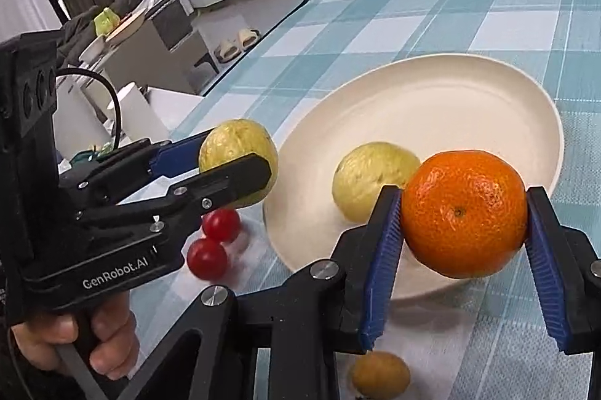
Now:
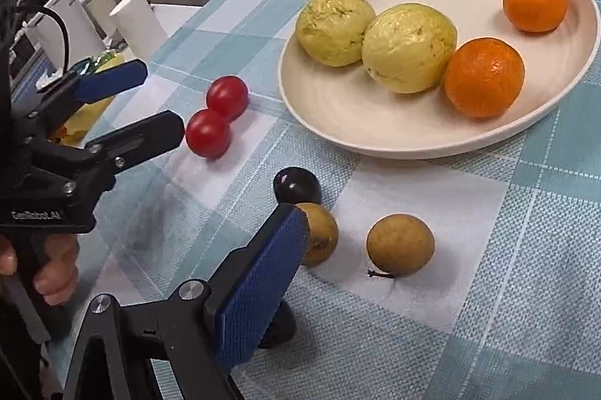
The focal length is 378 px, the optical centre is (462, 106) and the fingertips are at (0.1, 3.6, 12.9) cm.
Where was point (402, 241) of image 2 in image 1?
[379, 378]
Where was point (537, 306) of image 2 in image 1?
out of view
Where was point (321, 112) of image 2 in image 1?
[303, 248]
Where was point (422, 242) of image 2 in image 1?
[398, 375]
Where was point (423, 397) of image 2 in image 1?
out of view
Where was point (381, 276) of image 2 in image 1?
out of view
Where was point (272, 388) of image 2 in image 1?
out of view
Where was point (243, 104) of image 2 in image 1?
[236, 230]
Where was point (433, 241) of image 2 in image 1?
[409, 372]
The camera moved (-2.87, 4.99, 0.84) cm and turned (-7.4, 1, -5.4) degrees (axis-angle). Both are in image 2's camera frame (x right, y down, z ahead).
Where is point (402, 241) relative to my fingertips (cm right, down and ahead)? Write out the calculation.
Same point in image 1: (379, 378)
Lens distortion: too large to triangulate
Depth by eye ≈ 14.9 cm
Right of the camera ≈ -2.5 cm
Down from the camera ≈ 5.6 cm
From the fingertips = (right, down, depth) − fingertips = (-2.5, 5.6, 14.9) − (0.1, 3.6, 12.9) = (-2.6, 2.0, 2.0) cm
Is that point where the fingertips would close? no
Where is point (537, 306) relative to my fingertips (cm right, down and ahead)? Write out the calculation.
Same point in image 1: out of view, so can't triangulate
Depth by eye ≈ 14.4 cm
Right of the camera ≈ 3.3 cm
Down from the camera ≈ 8.6 cm
From the fingertips = (right, down, depth) − fingertips = (3.3, 8.6, 14.4) − (0.1, 3.6, 12.9) = (3.2, 5.0, 1.5) cm
Is that point where the fingertips would close? no
